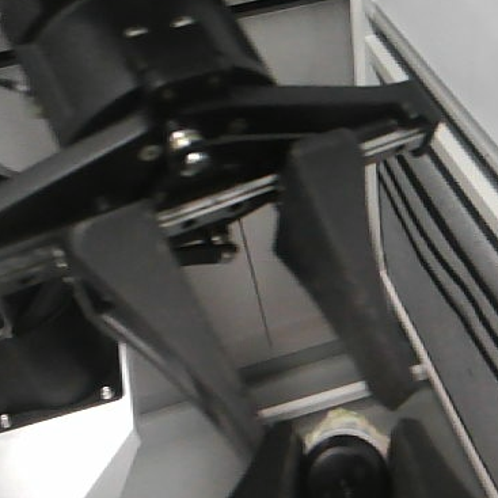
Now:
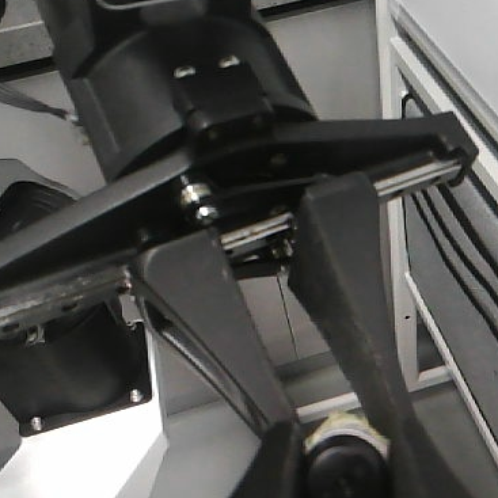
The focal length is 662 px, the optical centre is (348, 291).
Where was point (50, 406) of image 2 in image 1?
[19, 403]
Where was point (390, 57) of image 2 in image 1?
[364, 56]
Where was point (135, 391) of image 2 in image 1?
[105, 388]
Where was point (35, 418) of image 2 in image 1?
[3, 415]
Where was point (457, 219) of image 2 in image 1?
[434, 218]
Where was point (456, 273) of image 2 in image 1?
[432, 272]
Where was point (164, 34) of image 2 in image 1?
moved
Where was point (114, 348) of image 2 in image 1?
[86, 344]
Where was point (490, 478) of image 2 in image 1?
[464, 477]
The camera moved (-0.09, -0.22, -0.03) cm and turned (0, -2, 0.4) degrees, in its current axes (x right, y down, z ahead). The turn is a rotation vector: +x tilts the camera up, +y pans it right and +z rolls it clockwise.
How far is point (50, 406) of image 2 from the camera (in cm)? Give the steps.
Same point in image 1: (19, 403)
Lens distortion: small
Corrected for the turn = (19, 403) rotated by (0, 2, -0.4) degrees = (48, 403)
Disparity in y = 403 - 406 = -3 px, too small to triangulate
Estimated depth: about 45.6 cm
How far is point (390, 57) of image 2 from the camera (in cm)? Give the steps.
Same point in image 1: (364, 56)
Lens distortion: small
Corrected for the turn = (364, 56) rotated by (0, 2, -0.4) degrees = (386, 55)
Disparity in x = 386 - 390 = -4 px, too small to triangulate
Estimated depth: about 79.6 cm
